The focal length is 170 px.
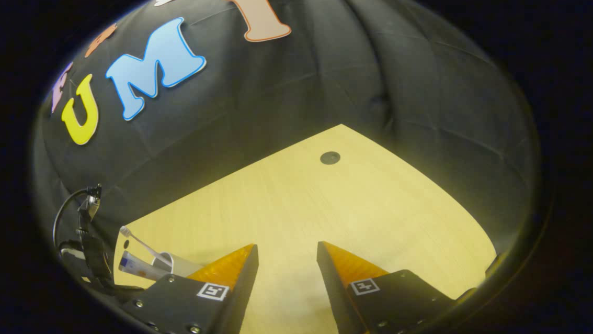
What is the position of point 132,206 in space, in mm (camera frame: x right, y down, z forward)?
(-702, 168, 466)

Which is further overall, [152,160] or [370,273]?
[152,160]

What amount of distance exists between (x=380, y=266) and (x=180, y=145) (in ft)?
1.96

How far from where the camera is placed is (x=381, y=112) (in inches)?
24.56

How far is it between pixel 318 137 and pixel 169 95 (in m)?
0.49

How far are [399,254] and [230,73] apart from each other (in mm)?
584

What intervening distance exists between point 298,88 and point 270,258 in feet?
1.69

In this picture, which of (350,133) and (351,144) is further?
(350,133)

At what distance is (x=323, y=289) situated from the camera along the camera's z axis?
182 millimetres

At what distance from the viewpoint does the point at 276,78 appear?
17.62 inches

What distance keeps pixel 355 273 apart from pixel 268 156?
1.717 ft

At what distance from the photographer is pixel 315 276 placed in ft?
0.67

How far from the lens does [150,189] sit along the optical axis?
18.53 inches

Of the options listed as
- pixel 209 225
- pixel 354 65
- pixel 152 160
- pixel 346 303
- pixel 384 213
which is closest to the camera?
pixel 346 303

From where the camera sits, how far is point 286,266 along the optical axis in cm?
22.9

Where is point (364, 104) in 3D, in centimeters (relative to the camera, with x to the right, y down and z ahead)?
(26.4, -27.3, 59.1)

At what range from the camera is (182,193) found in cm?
52.6

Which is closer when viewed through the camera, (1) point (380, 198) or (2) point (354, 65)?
(1) point (380, 198)

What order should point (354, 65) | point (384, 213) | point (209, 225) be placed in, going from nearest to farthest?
point (384, 213) < point (209, 225) < point (354, 65)

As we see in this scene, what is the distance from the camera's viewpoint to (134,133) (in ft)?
1.16

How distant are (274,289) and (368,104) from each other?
702mm

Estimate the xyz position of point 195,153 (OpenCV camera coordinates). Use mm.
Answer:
(-312, -58, 475)

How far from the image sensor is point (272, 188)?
407mm
